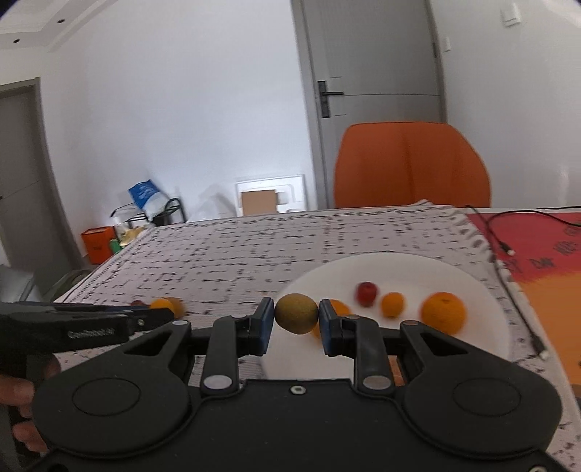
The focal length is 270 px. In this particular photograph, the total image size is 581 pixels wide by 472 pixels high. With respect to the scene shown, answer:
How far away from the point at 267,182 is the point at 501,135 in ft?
4.598

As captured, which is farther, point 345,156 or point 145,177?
point 145,177

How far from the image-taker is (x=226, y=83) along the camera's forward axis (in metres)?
1.497

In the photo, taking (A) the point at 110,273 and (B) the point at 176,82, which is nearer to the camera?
(A) the point at 110,273

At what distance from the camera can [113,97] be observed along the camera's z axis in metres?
1.553

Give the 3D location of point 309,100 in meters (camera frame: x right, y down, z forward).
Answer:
(0.071, -0.846, 1.495)

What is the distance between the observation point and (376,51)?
4.267 ft

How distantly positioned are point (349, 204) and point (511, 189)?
77.5cm

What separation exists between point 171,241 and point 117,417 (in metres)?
0.512

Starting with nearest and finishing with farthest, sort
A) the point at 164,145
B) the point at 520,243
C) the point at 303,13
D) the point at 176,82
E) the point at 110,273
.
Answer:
the point at 520,243
the point at 110,273
the point at 303,13
the point at 176,82
the point at 164,145

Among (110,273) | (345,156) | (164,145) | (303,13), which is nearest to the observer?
(110,273)

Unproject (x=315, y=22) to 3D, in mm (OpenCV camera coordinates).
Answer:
(104, -1324, 1260)

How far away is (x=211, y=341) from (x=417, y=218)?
0.433m

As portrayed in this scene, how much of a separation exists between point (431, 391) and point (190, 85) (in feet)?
6.461

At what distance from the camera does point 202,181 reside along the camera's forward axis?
1.822 meters

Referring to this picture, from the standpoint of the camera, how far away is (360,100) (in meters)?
1.456

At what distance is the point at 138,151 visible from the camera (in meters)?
1.759

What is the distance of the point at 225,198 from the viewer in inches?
73.07

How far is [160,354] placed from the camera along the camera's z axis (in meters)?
0.065

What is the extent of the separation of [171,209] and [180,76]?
968 mm

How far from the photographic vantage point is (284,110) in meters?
1.545

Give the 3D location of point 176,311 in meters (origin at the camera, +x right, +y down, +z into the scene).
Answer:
(-0.139, 0.082, 0.279)

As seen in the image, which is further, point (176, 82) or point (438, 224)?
point (176, 82)
